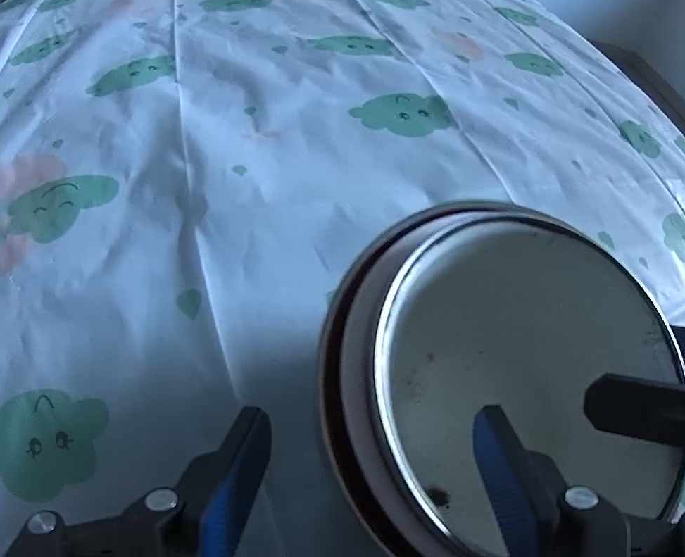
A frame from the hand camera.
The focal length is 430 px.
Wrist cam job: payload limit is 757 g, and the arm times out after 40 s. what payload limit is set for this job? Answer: 757 g
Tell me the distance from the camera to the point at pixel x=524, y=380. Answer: It's 143 millimetres away.
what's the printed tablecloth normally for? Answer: covering and protecting a table
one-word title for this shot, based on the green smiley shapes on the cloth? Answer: Clouds
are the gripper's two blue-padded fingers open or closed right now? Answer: They are open, with a gap between them.
